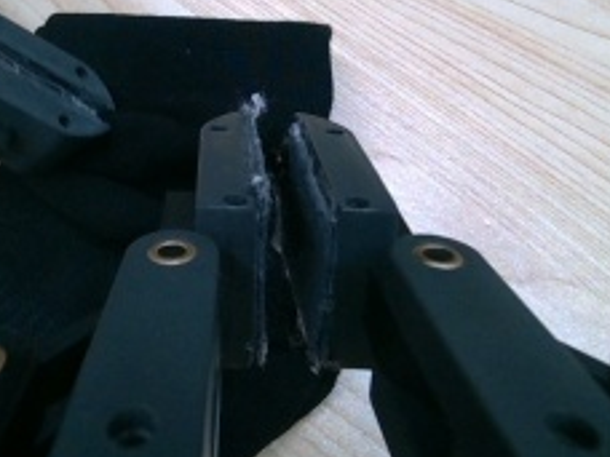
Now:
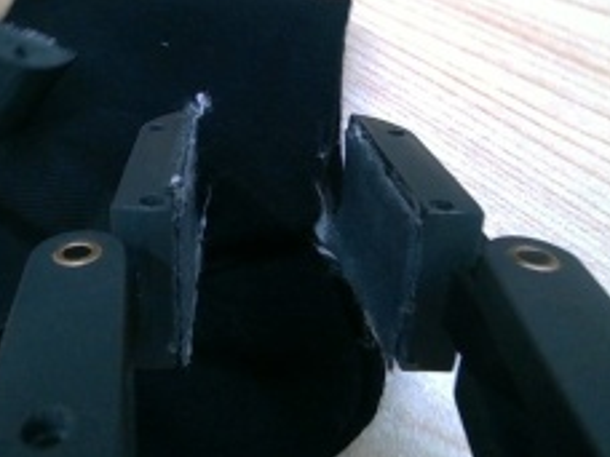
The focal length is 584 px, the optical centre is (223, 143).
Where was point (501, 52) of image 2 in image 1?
[481, 44]
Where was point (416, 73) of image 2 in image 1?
[414, 55]
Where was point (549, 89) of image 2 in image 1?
[515, 74]
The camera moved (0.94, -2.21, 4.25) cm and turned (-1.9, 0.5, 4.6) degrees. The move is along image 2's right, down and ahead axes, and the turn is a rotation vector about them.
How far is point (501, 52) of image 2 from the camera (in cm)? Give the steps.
In image 1: (481, 44)
Lens distortion: small
Without the rotation = (481, 44) rotated by (1.9, -0.5, -4.6) degrees = (467, 4)
Parallax in y = 4 − 52 = -48 px
Pixels from centre = 4 − 143 = -139 px
Depth = (focal length × move down − pixels from centre × move ahead) / parallax = (584 × (-2.21) − (-139) × 4.25) / (-48) = (-1290.64 − (-590.75)) / (-48) = -699.89 / (-48) = 14.6 cm
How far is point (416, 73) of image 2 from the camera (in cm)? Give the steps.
In image 1: (414, 55)
Lens distortion: small
Without the rotation = (414, 55) rotated by (1.9, -0.5, -4.6) degrees = (401, 20)
Parallax in y = 20 − 73 = -53 px
Pixels from centre = 20 − 143 = -123 px
Depth = (focal length × move down − pixels from centre × move ahead) / parallax = (584 × (-2.21) − (-123) × 4.25) / (-53) = (-1290.64 − (-522.75)) / (-53) = -767.89 / (-53) = 14.5 cm
